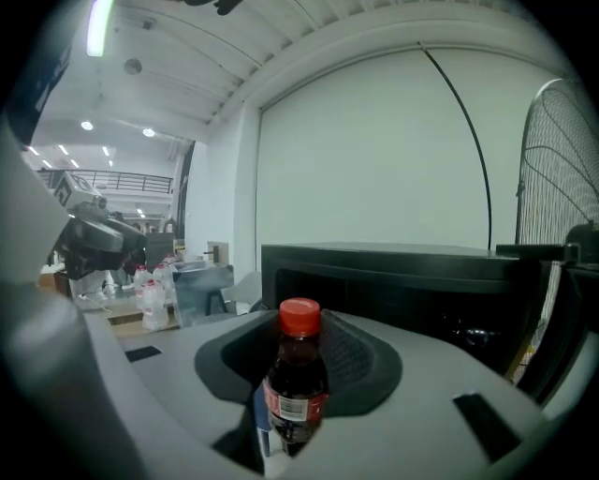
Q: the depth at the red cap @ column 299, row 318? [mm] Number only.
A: 94
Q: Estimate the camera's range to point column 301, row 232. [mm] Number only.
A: 1024
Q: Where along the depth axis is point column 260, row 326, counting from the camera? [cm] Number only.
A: 7.8
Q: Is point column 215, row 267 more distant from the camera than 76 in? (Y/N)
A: N
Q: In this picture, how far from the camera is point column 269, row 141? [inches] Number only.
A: 47.8
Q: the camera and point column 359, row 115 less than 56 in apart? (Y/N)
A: Y
